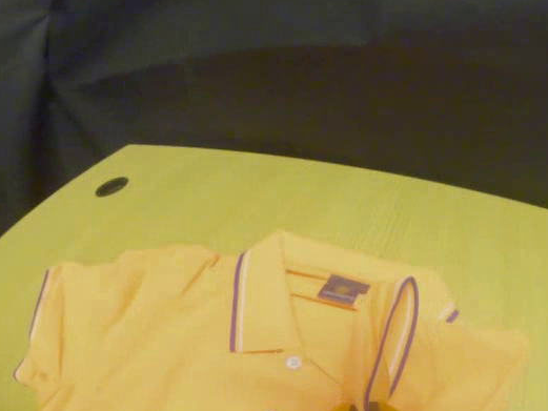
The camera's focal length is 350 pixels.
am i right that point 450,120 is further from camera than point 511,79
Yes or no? Yes.
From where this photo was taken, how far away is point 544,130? 0.269 m.
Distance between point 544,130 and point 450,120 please 0.108 m.
